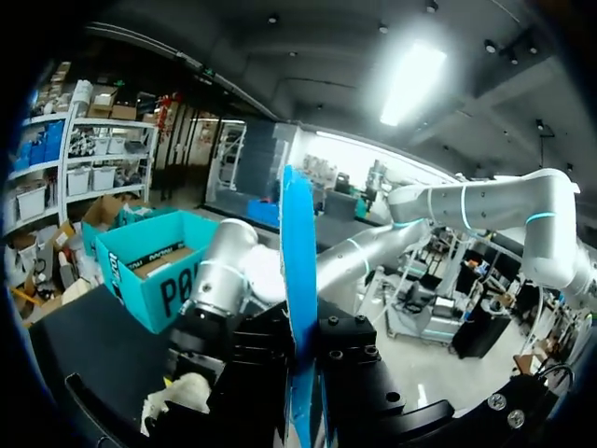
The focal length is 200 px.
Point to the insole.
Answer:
[298, 272]

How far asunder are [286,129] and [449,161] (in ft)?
12.999

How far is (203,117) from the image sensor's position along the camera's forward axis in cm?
311.9

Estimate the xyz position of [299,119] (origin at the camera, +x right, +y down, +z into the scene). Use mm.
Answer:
(-94, -2681, 4286)

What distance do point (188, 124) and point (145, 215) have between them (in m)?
2.552

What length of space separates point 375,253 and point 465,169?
4856mm

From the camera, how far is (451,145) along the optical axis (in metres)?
2.968

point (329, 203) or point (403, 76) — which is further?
point (329, 203)

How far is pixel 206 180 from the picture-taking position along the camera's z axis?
384.7 centimetres

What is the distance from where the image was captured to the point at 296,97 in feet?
12.257

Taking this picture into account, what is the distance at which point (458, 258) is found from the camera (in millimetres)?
1549

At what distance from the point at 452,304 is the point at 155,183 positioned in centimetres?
425.7

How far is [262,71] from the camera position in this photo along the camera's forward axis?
270.8 centimetres

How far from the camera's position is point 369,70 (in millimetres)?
1919

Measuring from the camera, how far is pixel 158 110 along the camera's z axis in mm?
1596

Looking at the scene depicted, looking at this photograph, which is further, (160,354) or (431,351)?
(431,351)

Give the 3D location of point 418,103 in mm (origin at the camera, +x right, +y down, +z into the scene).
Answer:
(1781, -1957, 2217)

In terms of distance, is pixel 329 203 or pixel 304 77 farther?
pixel 304 77
